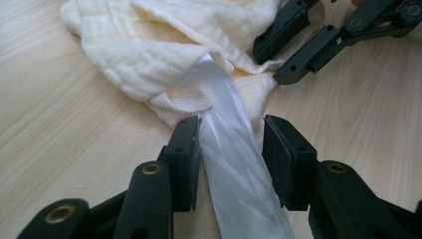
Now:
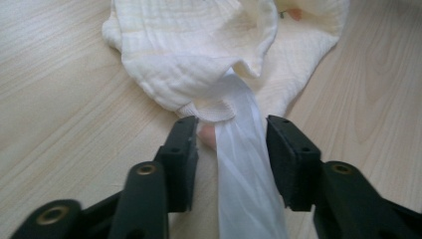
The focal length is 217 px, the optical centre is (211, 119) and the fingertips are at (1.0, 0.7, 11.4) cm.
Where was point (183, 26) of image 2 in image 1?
[154, 9]
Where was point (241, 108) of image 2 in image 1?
[220, 96]
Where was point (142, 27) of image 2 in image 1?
[106, 10]
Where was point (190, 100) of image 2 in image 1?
[162, 88]
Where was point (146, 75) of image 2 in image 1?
[111, 61]
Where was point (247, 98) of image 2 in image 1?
[226, 85]
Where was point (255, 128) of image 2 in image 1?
[239, 117]
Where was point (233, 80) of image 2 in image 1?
[210, 66]
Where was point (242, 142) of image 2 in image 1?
[226, 133]
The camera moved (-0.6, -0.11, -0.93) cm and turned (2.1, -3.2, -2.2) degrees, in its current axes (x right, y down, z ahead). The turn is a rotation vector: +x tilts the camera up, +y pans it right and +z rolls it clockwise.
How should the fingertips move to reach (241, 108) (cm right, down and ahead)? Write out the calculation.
Same point in image 1: (220, 96)
Lens distortion: small
With the camera's turn undone = (220, 96) rotated by (-2.1, 3.2, 2.2) degrees = (233, 105)
Parallax in x = 233 − 241 = -8 px, too small to triangulate
Depth ≈ 11.5 cm
Right of the camera = (x − centre x) × depth ÷ focal length = (241 − 211) × 11.5 ÷ 217 = 1.6 cm
Down from the camera = (y − centre y) × depth ÷ focal length = (108 − 119) × 11.5 ÷ 217 = -0.6 cm
Offset = (right, down, depth) − fingertips = (1.6, -0.6, 11.5) − (1.0, 0.7, 11.4) = (0.6, -1.3, 0.1) cm
Would closing now pinch that exact spot? maybe
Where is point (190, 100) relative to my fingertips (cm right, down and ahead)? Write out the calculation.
Same point in image 1: (162, 88)
Lens distortion: small
With the camera's turn undone = (162, 88) rotated by (-2.1, 3.2, 2.2) degrees = (176, 95)
Parallax in x = 176 − 190 = -14 px
Pixels from centre = 176 − 211 = -35 px
Depth = (focal length × move right − pixels from centre × move ahead) ÷ parallax = (217 × (-0.6) − (-35) × (-0.93)) ÷ (-14) = (-130.2 − 32.55) ÷ (-14) = -162.75 ÷ (-14) = 11.6 cm
Right of the camera = (x − centre x) × depth ÷ focal length = (190 − 211) × 11.6 ÷ 217 = -1.1 cm
Down from the camera = (y − centre y) × depth ÷ focal length = (100 − 119) × 11.6 ÷ 217 = -1.0 cm
Offset = (right, down, depth) − fingertips = (-1.1, -1.0, 11.6) − (1.0, 0.7, 11.4) = (-2.1, -1.7, 0.2) cm
Would closing now pinch that exact spot? maybe
